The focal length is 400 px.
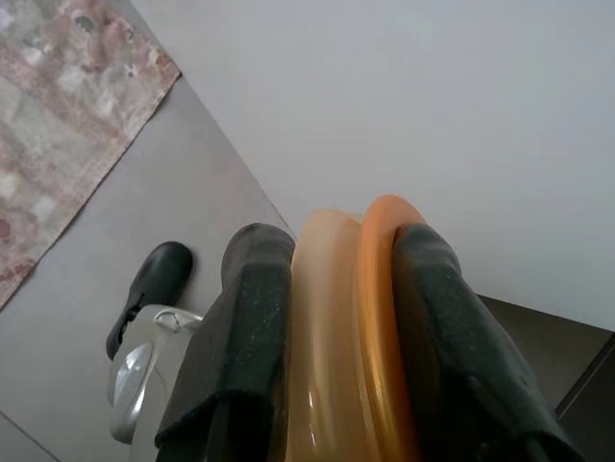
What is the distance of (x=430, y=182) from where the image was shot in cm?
29.6

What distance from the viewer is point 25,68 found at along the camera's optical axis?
1.764ft

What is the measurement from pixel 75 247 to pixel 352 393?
61.7 centimetres

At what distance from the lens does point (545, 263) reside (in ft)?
0.849

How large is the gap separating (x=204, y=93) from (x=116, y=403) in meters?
0.430

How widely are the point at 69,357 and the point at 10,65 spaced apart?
41.9 centimetres

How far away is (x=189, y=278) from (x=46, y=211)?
22.3cm

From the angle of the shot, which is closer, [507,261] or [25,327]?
[507,261]

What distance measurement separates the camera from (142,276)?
590 millimetres

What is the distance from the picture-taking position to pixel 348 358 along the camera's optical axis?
0.234ft

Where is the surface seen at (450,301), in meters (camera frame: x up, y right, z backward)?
(-0.011, 0.023, -0.063)

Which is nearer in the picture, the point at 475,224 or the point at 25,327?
the point at 475,224

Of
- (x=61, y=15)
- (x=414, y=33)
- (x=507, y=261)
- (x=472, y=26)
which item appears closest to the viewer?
(x=472, y=26)

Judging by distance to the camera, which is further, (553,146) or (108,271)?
(108,271)

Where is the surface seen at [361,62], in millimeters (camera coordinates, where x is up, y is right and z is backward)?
(114, 37, -264)

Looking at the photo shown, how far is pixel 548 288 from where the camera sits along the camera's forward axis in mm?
272

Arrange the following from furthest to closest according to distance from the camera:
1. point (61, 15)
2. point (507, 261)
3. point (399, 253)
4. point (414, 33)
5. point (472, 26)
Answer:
1. point (61, 15)
2. point (507, 261)
3. point (414, 33)
4. point (472, 26)
5. point (399, 253)

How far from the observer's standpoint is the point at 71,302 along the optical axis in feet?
1.902

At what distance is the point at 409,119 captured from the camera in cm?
26.7

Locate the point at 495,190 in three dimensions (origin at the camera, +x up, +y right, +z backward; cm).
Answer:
(2.6, 12.0, -24.8)

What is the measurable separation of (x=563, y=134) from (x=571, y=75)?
0.102ft

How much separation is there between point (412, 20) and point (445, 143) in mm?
80

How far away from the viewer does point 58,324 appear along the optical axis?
576 mm
